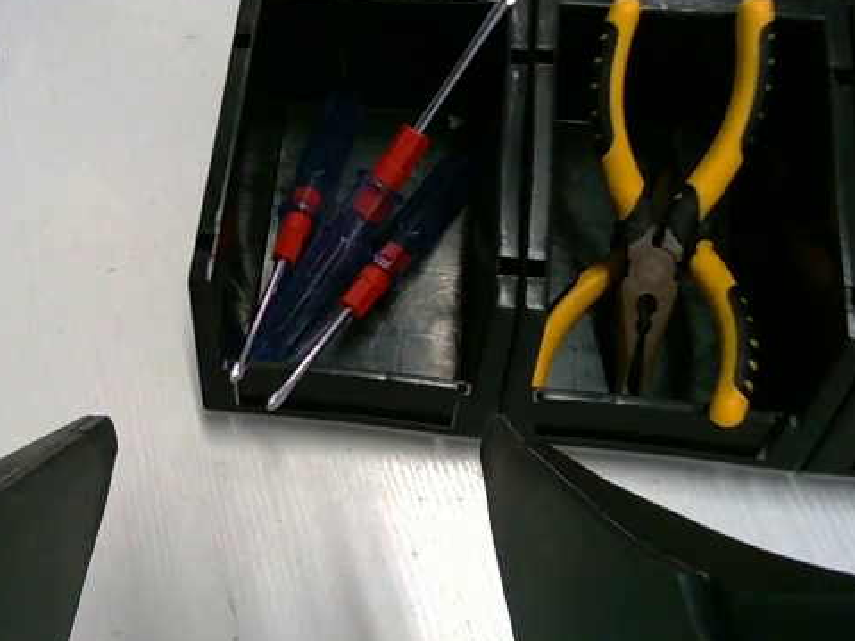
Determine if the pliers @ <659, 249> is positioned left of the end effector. Nope
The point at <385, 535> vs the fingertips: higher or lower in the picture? Lower.
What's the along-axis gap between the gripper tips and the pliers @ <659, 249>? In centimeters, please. 13.4 cm.
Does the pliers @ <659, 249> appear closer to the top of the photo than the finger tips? Yep.
